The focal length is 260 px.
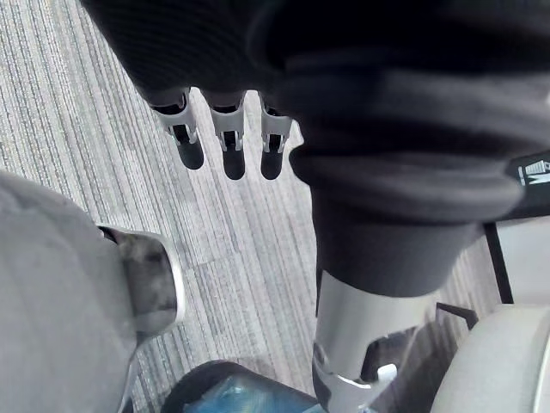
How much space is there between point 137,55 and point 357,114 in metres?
0.059

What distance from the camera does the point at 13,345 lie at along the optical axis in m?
0.072

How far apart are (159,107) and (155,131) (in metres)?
0.335

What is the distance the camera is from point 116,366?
110 millimetres

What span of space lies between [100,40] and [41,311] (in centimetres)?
43.8

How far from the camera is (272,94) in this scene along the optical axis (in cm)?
6.2

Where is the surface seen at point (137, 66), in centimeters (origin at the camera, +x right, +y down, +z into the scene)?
(-4.0, -4.1, 7.3)

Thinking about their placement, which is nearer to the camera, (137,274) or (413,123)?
(413,123)

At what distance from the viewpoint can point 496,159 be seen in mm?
53

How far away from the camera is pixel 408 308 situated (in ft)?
0.238

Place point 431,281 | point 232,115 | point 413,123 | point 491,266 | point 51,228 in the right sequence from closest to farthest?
1. point 413,123
2. point 431,281
3. point 51,228
4. point 232,115
5. point 491,266

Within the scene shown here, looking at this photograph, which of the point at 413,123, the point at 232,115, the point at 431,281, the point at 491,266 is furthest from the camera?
the point at 491,266

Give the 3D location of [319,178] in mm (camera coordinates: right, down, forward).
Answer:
(9, -8, 63)

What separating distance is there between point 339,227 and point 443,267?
0.029 m

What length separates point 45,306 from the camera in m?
0.085

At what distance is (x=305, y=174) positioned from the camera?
0.066m

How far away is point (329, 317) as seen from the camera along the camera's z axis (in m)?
0.082

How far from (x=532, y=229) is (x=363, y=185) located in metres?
1.594

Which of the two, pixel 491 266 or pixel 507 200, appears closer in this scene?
pixel 507 200

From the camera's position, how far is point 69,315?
3.65 inches

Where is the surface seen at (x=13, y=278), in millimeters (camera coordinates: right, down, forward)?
(-82, 20, 78)

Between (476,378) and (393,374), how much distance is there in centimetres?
60.8

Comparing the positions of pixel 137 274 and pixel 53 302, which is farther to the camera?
pixel 137 274
